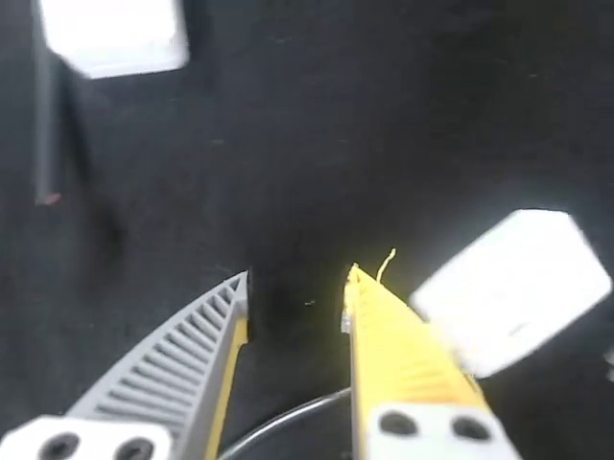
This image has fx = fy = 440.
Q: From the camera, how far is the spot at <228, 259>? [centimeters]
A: 14.1
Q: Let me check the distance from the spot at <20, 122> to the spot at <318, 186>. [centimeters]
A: 9.2
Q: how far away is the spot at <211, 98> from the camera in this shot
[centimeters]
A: 14.0
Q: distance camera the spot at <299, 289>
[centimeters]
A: 14.3
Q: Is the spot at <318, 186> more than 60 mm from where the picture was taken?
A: Yes
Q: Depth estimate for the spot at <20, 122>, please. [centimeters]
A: 13.1
